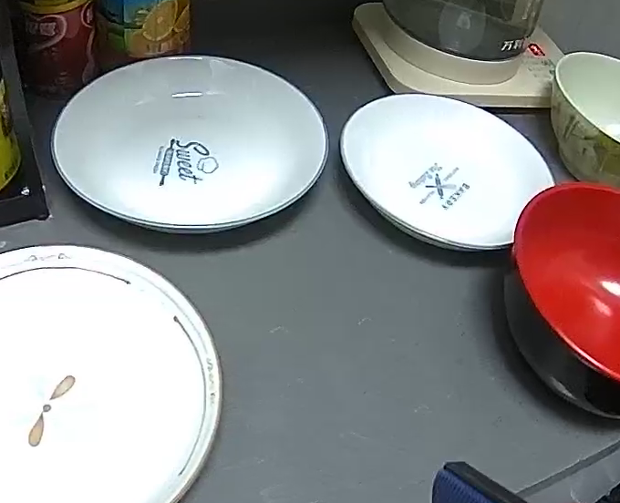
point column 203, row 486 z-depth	34.5 cm
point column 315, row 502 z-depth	34.9 cm
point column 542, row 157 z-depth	58.1 cm
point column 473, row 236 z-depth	49.0 cm
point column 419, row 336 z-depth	43.2 cm
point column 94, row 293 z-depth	39.1 cm
